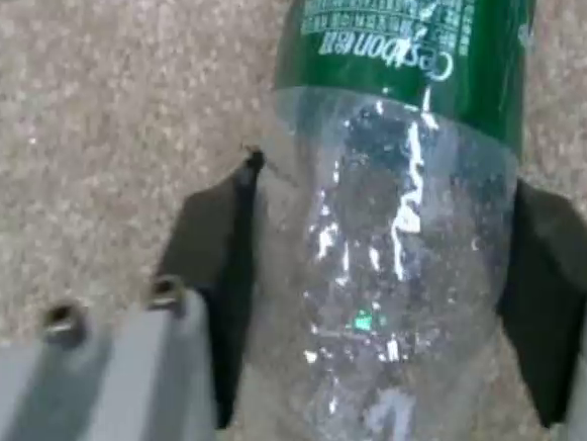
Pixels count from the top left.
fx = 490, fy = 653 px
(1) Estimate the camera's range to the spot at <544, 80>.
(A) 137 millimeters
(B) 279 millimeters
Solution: (A)
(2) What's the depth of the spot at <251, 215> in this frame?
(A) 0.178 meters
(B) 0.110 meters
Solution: (B)
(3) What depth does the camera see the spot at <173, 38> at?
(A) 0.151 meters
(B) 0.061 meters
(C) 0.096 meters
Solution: (A)
